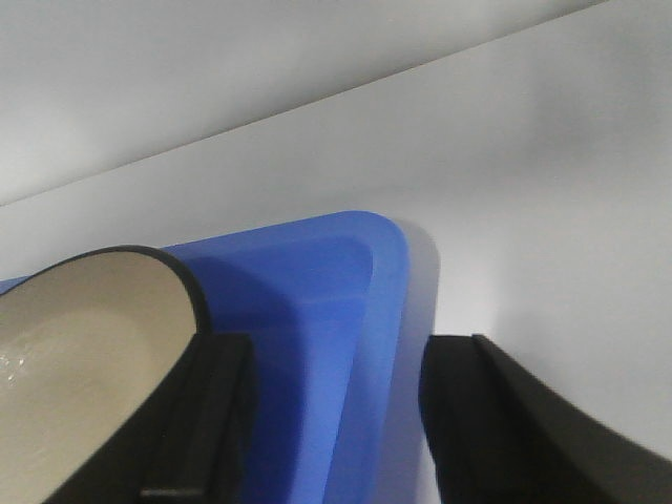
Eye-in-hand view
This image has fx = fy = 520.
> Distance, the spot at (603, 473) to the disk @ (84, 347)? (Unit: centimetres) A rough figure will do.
27 cm
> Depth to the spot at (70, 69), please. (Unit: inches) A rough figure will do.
18 in
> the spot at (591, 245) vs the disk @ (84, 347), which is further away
the disk @ (84, 347)
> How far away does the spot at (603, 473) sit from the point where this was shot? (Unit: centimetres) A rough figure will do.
7 cm
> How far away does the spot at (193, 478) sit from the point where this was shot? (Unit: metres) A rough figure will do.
0.07 m
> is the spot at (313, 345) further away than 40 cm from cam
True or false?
false
